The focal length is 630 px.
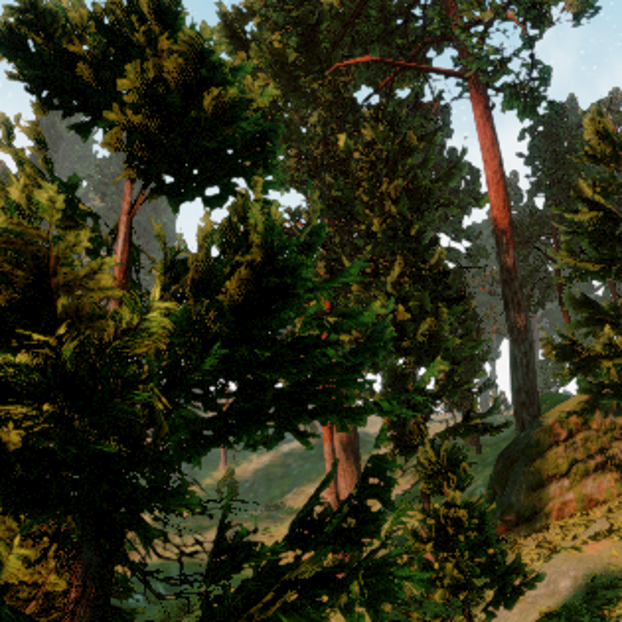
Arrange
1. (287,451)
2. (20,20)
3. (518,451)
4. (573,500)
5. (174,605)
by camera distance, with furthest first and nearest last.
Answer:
(287,451), (174,605), (518,451), (573,500), (20,20)

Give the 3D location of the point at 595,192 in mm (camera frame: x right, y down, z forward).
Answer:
(11530, -4761, 24135)

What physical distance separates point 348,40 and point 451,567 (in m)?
37.1

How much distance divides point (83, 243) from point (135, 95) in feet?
7.29

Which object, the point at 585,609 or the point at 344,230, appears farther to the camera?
the point at 344,230

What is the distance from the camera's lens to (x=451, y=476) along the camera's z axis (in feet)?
48.2

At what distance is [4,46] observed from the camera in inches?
246

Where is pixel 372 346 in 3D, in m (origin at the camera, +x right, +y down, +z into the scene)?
(0.61, 0.35, 5.90)

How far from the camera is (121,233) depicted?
262 inches

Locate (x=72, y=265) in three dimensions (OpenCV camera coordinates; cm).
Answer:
(-152, -28, 452)

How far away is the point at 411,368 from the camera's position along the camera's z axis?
3131 centimetres

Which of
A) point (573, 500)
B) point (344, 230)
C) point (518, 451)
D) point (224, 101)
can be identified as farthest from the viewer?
point (344, 230)

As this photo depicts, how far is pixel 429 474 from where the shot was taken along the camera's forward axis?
1546 cm

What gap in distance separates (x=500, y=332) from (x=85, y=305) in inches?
3037

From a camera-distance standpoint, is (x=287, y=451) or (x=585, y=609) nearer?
(x=585, y=609)

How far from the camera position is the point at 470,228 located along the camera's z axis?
205 ft

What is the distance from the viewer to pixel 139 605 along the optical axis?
34.9 metres

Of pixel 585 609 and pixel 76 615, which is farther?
pixel 585 609

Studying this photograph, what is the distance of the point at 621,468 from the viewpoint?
28023 millimetres

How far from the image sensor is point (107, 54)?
20.9 feet

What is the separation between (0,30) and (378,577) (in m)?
5.68

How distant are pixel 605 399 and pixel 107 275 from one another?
2407 cm

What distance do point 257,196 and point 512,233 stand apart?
32.0m
